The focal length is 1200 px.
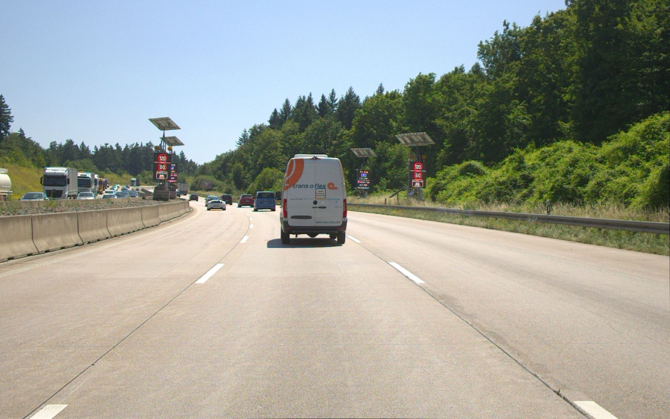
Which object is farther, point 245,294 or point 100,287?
point 100,287

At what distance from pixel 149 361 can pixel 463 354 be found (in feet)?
9.69

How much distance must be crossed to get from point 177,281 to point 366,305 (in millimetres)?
5332

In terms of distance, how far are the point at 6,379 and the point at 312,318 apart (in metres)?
5.36

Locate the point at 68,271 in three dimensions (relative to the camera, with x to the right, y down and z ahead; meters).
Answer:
(-5.25, 1.30, 23.76)

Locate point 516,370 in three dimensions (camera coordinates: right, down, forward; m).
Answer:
(1.58, 1.42, 10.29)

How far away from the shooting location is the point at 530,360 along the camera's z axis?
1094cm

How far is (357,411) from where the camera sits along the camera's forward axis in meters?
8.40

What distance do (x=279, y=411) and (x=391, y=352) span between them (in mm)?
3272

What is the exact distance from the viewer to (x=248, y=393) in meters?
9.19

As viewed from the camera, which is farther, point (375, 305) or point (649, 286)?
point (649, 286)

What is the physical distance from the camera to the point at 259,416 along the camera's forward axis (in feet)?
27.0

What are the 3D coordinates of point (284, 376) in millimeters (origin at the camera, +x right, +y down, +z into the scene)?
(-406, 1429, 10075)

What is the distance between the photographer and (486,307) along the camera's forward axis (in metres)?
16.1

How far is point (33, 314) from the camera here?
50.1 feet

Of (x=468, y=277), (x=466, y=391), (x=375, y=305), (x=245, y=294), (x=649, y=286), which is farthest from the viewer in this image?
(x=468, y=277)

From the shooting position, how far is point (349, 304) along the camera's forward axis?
16.5 metres

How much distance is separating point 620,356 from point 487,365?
4.84 ft

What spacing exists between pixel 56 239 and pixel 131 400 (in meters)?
24.1

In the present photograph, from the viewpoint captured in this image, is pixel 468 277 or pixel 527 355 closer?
pixel 527 355

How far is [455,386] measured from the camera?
9522 millimetres

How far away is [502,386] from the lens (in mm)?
9510

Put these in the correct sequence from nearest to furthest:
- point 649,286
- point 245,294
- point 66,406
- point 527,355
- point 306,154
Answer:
point 66,406 → point 527,355 → point 245,294 → point 649,286 → point 306,154
